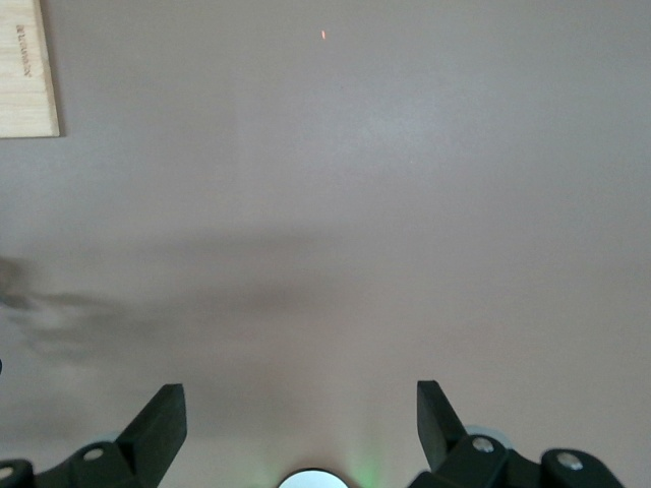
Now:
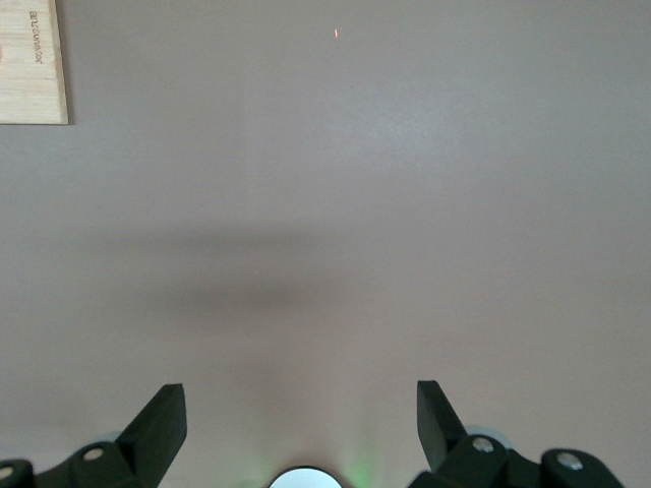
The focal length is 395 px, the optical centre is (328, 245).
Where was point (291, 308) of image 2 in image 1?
[290, 311]
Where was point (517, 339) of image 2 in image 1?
[517, 332]
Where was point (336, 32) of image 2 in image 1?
[323, 33]
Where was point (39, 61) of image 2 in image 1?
[27, 74]
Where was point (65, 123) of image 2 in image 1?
[57, 135]
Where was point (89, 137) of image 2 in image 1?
[81, 148]
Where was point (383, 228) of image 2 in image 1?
[379, 227]
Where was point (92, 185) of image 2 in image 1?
[86, 196]
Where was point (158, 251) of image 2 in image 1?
[154, 259]
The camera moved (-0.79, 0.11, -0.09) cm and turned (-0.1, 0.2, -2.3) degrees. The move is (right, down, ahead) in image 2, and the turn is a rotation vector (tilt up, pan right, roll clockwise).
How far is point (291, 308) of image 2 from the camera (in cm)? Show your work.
Match in image 1: (290, 311)
Lens distortion: small
Corrected for the turn = (290, 311) rotated by (0.1, -0.2, 2.3) degrees = (286, 309)
Shift in x = 286 - 291 = -5 px, too small to triangulate
Depth by eye ~ 66.3 cm
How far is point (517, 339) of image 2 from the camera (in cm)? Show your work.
Match in image 1: (517, 332)
Lens distortion: small
Corrected for the turn = (517, 332) rotated by (0.1, -0.2, 2.3) degrees = (512, 339)
Shift in x = 512 - 517 = -5 px, too small to triangulate
Depth by eye ~ 66.4 cm
